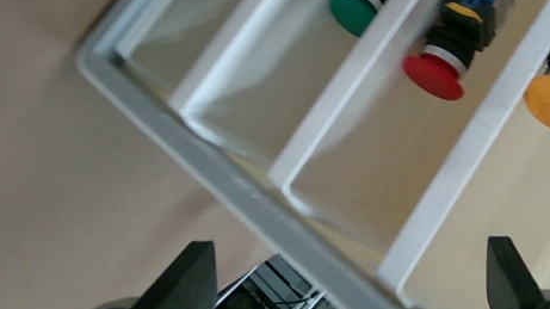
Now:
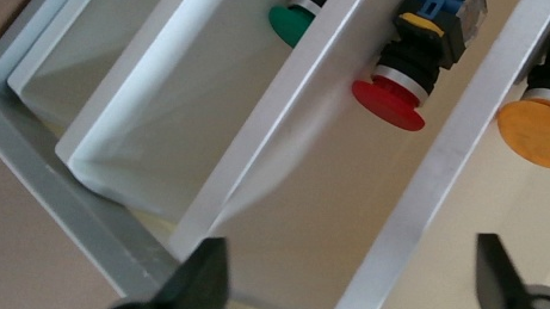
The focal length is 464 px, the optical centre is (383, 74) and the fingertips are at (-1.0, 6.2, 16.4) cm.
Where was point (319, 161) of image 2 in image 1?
[373, 123]
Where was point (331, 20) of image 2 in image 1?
[399, 5]
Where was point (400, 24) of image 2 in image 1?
[445, 12]
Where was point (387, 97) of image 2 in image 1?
[434, 70]
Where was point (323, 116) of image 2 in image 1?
[380, 85]
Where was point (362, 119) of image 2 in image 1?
[407, 91]
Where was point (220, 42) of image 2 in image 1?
[293, 21]
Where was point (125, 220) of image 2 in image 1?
[228, 159]
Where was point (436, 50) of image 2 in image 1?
[473, 34]
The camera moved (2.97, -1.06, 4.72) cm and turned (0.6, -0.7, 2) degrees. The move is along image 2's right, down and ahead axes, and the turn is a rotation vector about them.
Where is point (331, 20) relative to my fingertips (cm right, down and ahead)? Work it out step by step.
Same point in image 1: (399, 5)
Lens distortion: small
Corrected for the turn = (399, 5) rotated by (-0.6, 0.7, -2) degrees = (402, 9)
Disparity in x = 402 - 331 = 71 px
Pixels from centre = 402 - 383 = 19 px
Depth = (focal length * move right - pixels from centre * move ahead) / disparity = (464 * 2.97 - 19 * 4.72) / 71 = (1378.08 - 89.68) / 71 = 1288.4 / 71 = 18.1 cm
Right of the camera = (x - centre x) * depth / focal length = (331 - 383) * 18.1 / 464 = -2.0 cm
Down from the camera = (y - centre y) * depth / focal length = (20 - 74) * 18.1 / 464 = -2.1 cm
Offset = (right, down, depth) - fingertips = (-2.0, -2.1, 18.1) - (-1.0, 6.2, 16.4) = (-1.0, -8.3, 1.7) cm
Is that point where the fingertips would close? no
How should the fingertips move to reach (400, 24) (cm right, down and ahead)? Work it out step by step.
Same point in image 1: (445, 12)
Lens distortion: small
Corrected for the turn = (445, 12) rotated by (-0.6, 0.7, -2) degrees = (449, 15)
Disparity in x = 449 - 400 = 49 px
Pixels from centre = 449 - 383 = 66 px
Depth = (focal length * move right - pixels from centre * move ahead) / disparity = (464 * 2.97 - 66 * 4.72) / 49 = (1378.08 - 311.52) / 49 = 1066.56 / 49 = 21.8 cm
Right of the camera = (x - centre x) * depth / focal length = (400 - 383) * 21.8 / 464 = 0.8 cm
Down from the camera = (y - centre y) * depth / focal length = (24 - 74) * 21.8 / 464 = -2.3 cm
Offset = (right, down, depth) - fingertips = (0.8, -2.3, 21.8) - (-1.0, 6.2, 16.4) = (1.8, -8.5, 5.4) cm
Is that point where the fingertips would close? no
